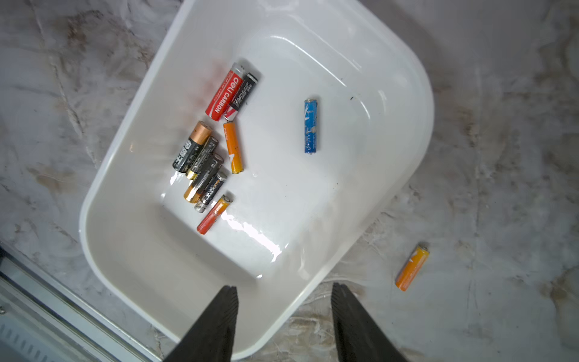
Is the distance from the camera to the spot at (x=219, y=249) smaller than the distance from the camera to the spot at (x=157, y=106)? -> Nope.
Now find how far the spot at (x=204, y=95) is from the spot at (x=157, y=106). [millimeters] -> 46 millimeters.
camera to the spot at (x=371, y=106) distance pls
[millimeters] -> 174 millimeters.
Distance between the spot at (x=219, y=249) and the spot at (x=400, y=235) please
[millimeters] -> 181 millimeters.
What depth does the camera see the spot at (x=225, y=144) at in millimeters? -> 194 millimeters.
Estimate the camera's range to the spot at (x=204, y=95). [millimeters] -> 182 millimeters.
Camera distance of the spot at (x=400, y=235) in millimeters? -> 193 millimeters.
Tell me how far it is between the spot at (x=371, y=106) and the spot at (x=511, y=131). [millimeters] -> 118 millimeters.
